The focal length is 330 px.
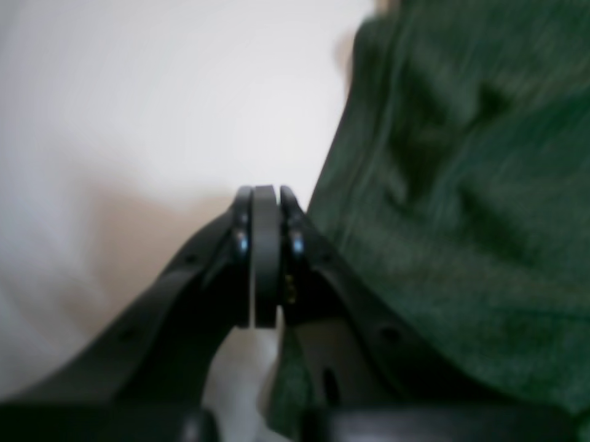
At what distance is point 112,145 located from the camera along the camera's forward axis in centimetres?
20.5

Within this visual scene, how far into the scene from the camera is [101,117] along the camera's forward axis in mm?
207

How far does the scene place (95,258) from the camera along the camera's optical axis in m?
0.205

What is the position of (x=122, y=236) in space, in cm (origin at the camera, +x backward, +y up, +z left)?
(-20.1, -1.0, 10.9)

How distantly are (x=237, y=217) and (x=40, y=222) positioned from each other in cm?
19.5

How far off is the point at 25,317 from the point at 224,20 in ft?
0.779

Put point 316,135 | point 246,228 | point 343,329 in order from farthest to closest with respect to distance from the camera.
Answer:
point 316,135 > point 246,228 > point 343,329

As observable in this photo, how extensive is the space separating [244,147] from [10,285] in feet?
0.658

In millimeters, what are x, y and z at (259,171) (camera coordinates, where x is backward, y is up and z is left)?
(-181, 27, 20)

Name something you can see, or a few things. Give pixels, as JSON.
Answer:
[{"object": "t-shirt", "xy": [488, 202]}]

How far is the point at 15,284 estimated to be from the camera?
0.720ft

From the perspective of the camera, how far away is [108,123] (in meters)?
0.205

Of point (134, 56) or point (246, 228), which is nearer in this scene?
point (246, 228)

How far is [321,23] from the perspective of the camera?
7.00 inches

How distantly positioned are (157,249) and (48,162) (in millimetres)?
106

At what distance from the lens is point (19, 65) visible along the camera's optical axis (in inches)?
8.70

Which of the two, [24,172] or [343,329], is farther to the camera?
[24,172]

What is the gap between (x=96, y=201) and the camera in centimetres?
20.6
